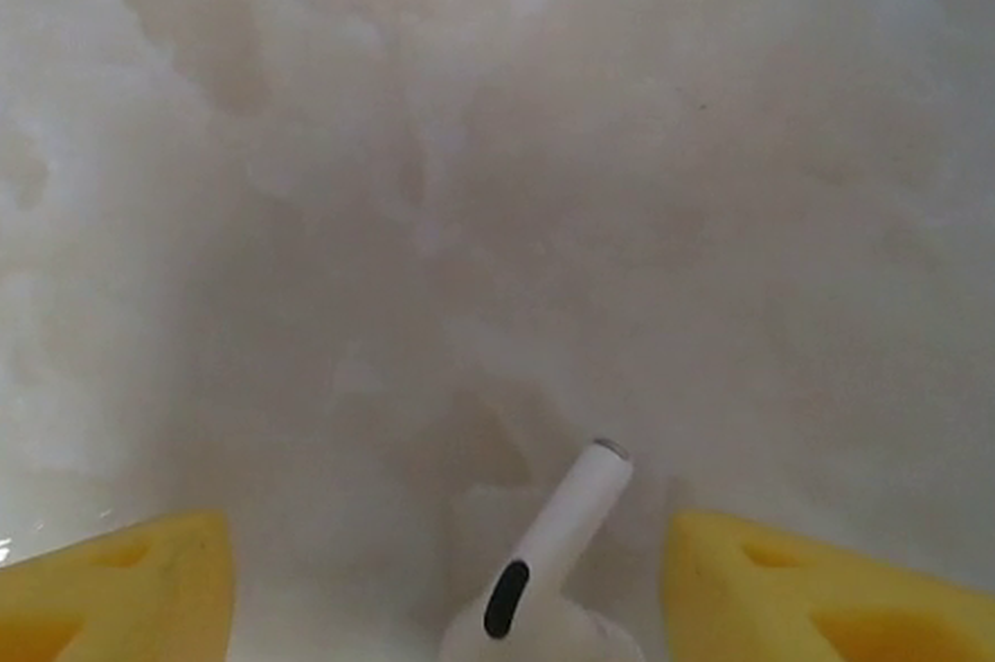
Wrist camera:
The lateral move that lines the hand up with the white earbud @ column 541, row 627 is 1.1 cm right.
